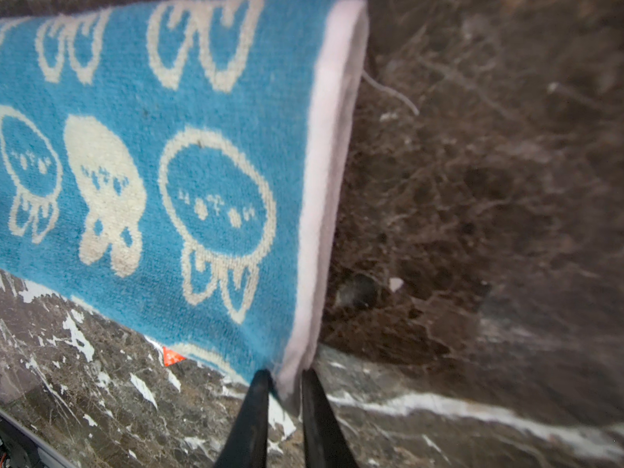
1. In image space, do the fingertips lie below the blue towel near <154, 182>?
yes
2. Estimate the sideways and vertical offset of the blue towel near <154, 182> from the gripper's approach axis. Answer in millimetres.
left: 46 millimetres, then up: 60 millimetres
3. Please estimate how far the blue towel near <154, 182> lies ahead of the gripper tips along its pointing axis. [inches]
about 1.3 inches
